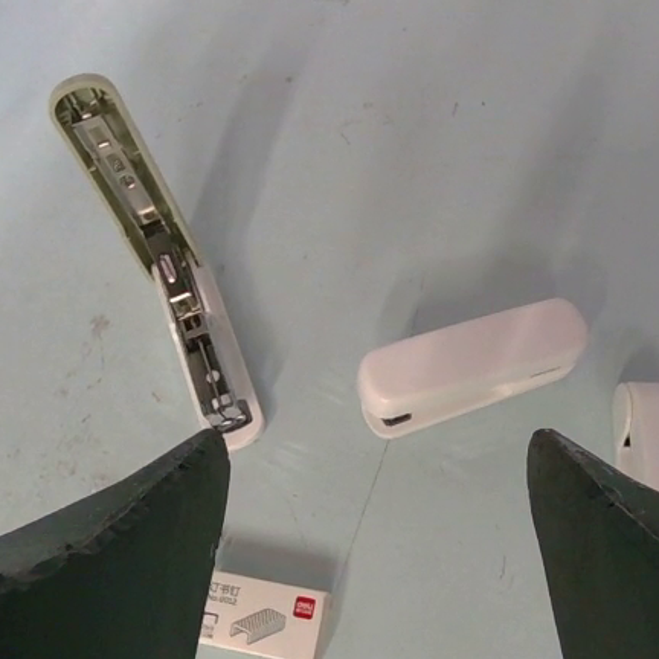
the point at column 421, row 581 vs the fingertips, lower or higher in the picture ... lower
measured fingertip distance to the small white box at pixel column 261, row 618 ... 16.0 centimetres
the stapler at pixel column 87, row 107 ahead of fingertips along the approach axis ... 17.3 centimetres
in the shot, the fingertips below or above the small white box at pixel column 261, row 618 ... above
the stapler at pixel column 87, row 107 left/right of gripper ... left
